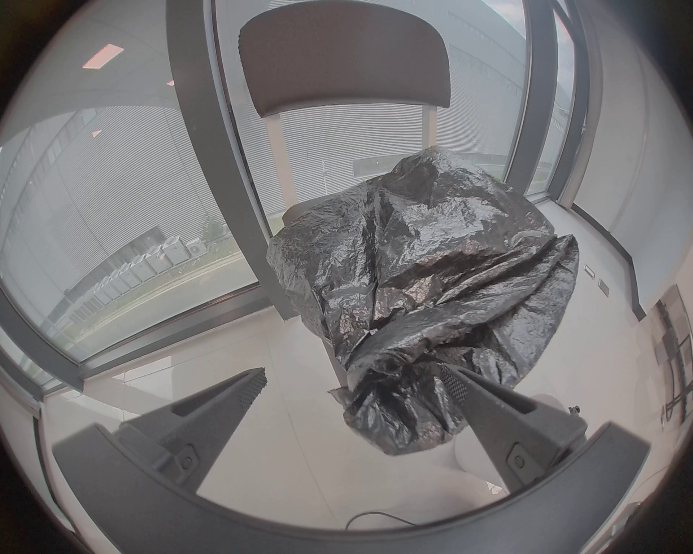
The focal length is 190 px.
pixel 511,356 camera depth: 4 inches.
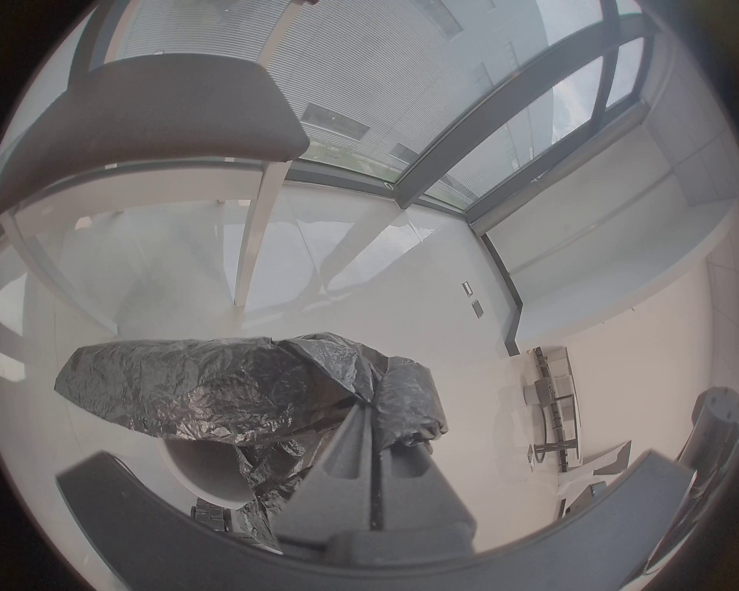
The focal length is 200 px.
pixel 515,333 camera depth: 61 inches.
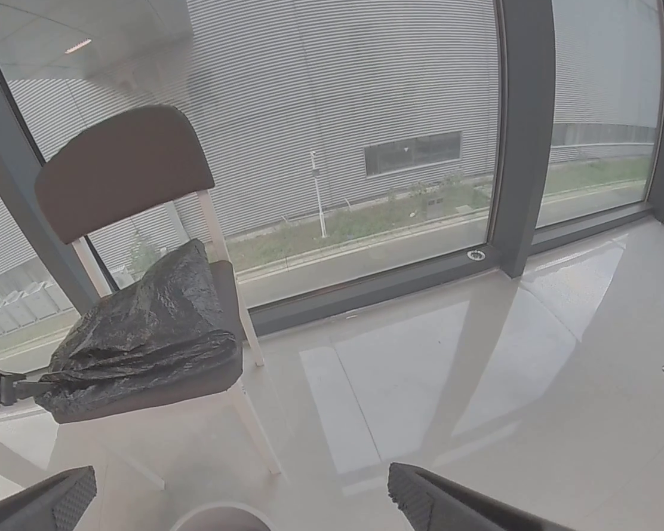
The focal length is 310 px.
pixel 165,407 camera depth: 16 inches.
